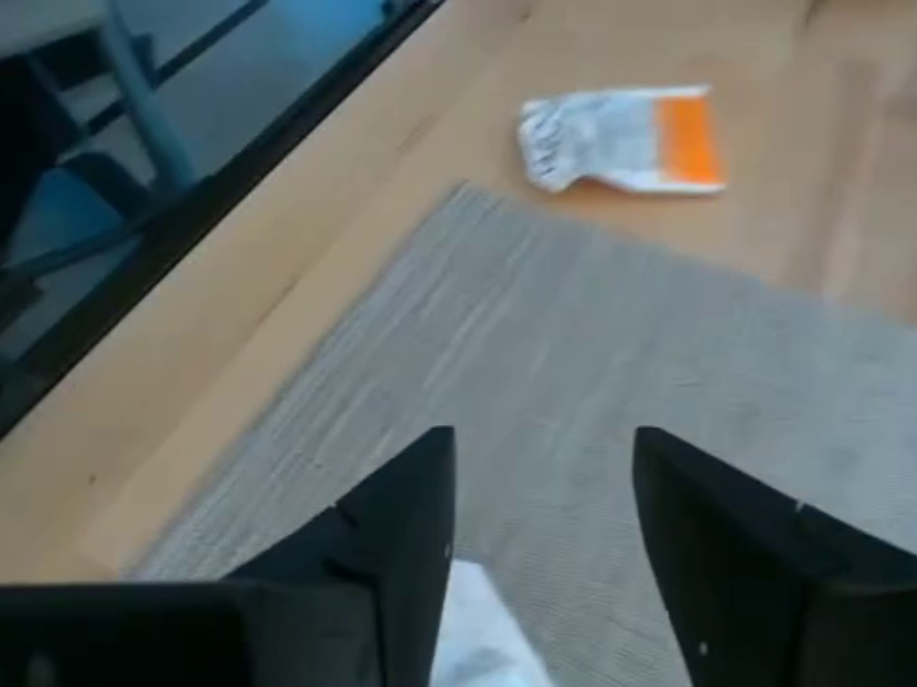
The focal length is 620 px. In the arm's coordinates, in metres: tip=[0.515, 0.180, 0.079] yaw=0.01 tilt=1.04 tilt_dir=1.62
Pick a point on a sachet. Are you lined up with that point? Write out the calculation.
Sachet: at (490, 640)
Spot straight below the gripper: (557, 585)
Error right in the picture ≈ -0.018 m
Error up in the picture ≈ -0.014 m
Picture right, in the arm's axes = (cos(yaw), sin(yaw)) = (cos(0.01), sin(0.01)) = (1.000, 0.010)
Picture up, in the arm's axes = (-sin(yaw), cos(yaw)) = (-0.010, 1.000)
Move = error right × picture right + error up × picture up = -0.018 × (1.000, 0.010) + (-0.014) × (-0.010, 1.000) = (-0.018, -0.014) m
Target = tip + move = (0.515, 0.180) + (-0.018, -0.014) = (0.497, 0.166) m
Distance to move = √((-0.018)² + (-0.014)²) = 0.023 m
Lined up (within 0.02 m)? 0.023 ≥ 0.02, so no
